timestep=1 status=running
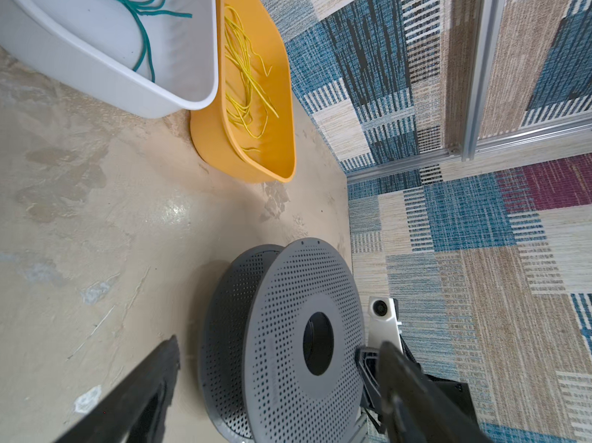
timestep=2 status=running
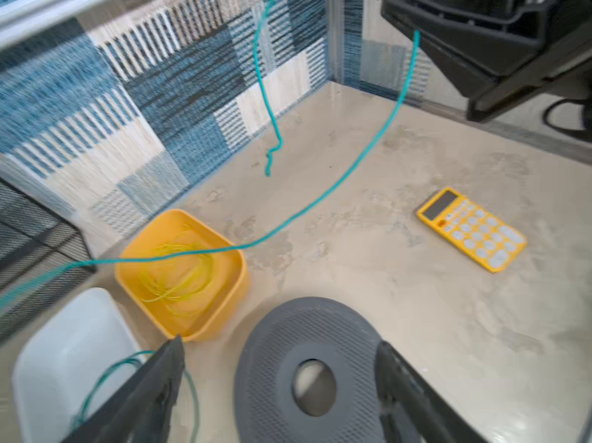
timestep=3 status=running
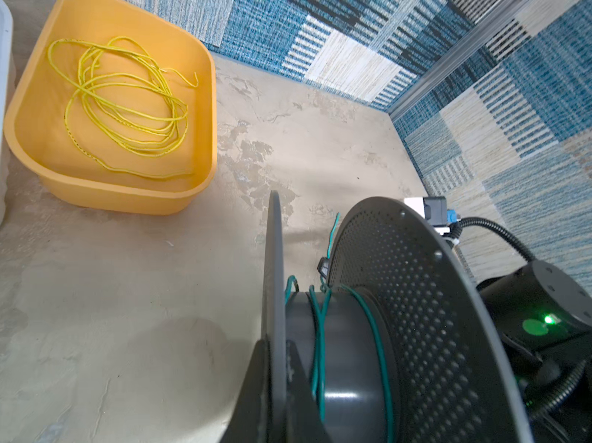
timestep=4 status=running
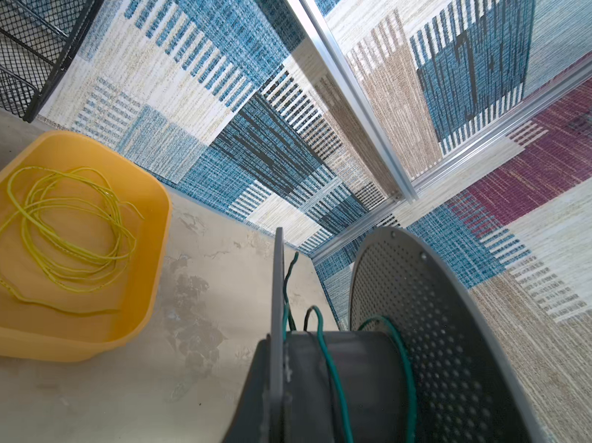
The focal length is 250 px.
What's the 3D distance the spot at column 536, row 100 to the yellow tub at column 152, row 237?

Close to 95.5 centimeters.

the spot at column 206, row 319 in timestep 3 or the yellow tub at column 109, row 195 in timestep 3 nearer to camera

That would be the yellow tub at column 109, row 195 in timestep 3.

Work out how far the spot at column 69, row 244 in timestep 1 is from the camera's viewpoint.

Approximately 16.7 centimeters.

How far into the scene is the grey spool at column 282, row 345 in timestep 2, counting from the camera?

The camera is 33.2 centimeters from the grey spool at column 282, row 345 in timestep 2.

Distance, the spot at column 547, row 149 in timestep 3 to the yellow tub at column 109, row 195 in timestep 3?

Around 77.7 centimeters, point to point.

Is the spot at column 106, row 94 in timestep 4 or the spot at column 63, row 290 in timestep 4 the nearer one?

The spot at column 63, row 290 in timestep 4 is nearer.

